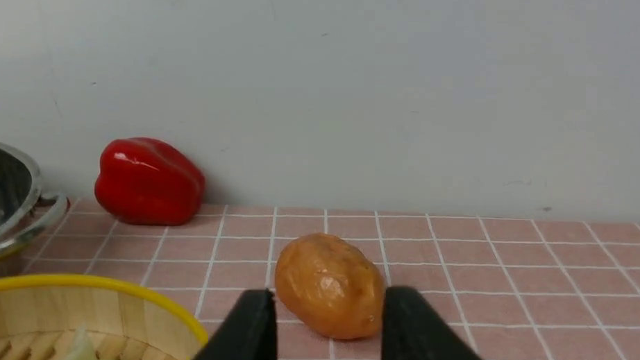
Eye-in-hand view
- which of point (189, 227) and point (230, 296) does the camera see from farther away
- point (189, 227)
- Could you estimate how far point (111, 165) is from the camera, in centimetres? No need to be exact.
- 55 cm
- Check whether the distance from the camera to point (560, 3) exceeds 71 cm. Write 1 for yes and 0 for no.
- 0
- What's the depth of point (552, 146) in this frame, in centimetres? No need to be exact.
- 58 cm
